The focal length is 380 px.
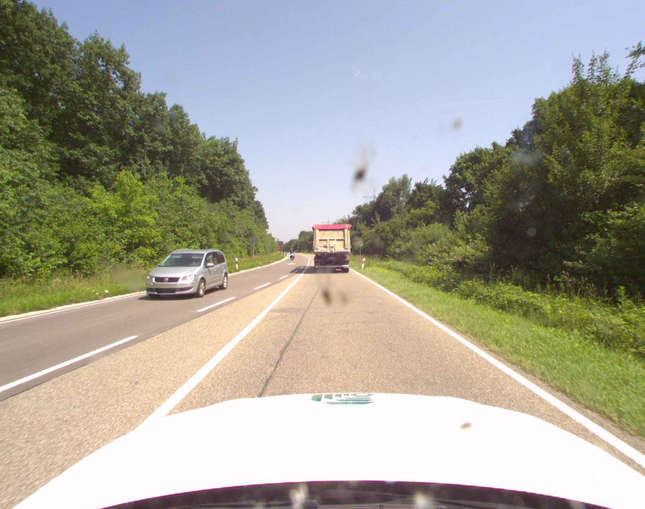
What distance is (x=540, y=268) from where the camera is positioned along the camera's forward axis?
45.3 feet

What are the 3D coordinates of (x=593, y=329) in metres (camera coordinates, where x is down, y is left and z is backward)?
(1.28, -4.72, -6.50)

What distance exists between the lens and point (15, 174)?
1624cm

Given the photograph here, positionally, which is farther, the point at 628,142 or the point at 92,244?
the point at 92,244

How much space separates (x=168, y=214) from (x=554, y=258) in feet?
75.5

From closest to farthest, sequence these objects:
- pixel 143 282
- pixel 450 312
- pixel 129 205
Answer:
pixel 450 312 < pixel 143 282 < pixel 129 205

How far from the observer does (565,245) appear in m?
12.6

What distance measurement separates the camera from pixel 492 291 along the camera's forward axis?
11395mm

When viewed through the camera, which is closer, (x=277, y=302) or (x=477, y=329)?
(x=477, y=329)

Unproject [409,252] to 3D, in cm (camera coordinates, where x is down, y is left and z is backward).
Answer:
(-20, -770, -3308)

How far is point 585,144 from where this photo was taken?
12.8 metres

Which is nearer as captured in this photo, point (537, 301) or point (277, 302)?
point (537, 301)

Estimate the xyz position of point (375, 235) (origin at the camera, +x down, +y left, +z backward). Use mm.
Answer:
(-2810, -7954, -55963)

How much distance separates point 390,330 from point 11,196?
46.0 feet

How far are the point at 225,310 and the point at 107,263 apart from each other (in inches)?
519

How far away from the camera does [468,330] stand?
280 inches

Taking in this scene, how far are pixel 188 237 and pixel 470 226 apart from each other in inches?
892

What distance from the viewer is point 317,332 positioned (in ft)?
24.3

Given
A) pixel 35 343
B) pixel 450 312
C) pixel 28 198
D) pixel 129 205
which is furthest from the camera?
pixel 129 205

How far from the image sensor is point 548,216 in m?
14.0

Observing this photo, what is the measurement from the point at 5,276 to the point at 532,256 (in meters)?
19.6

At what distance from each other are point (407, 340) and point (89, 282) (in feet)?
48.2

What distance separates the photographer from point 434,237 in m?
30.0
